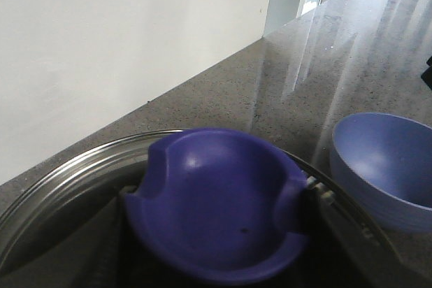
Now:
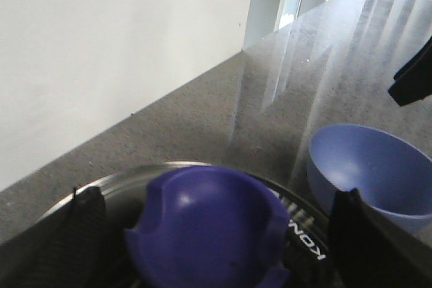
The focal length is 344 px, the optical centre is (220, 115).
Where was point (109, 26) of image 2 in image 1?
[124, 10]
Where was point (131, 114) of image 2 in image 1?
[148, 101]
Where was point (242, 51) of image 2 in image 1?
[263, 38]
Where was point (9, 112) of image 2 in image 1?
[23, 98]
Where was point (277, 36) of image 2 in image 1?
[299, 22]
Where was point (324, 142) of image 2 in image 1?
[347, 130]
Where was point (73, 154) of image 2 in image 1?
[89, 141]
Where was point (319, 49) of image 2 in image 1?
[344, 36]
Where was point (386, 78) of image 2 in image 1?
[416, 65]
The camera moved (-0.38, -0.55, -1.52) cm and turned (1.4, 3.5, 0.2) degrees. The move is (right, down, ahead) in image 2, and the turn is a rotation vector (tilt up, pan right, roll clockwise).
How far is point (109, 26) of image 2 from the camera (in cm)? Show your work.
In image 1: (124, 10)
Lens distortion: small
With the camera's turn undone = (124, 10) rotated by (-1.4, -3.5, -0.2) degrees = (101, 18)
Shift in x = 101 - 109 = -8 px, too small to triangulate
Estimated depth ~ 40.1 cm
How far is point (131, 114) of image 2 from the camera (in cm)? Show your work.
In image 1: (148, 101)
Lens distortion: small
With the camera's turn undone = (148, 101) rotated by (-1.4, -3.5, -0.2) degrees = (126, 110)
Shift in x = 126 - 131 = -5 px, too small to triangulate
Estimated depth ~ 50.3 cm
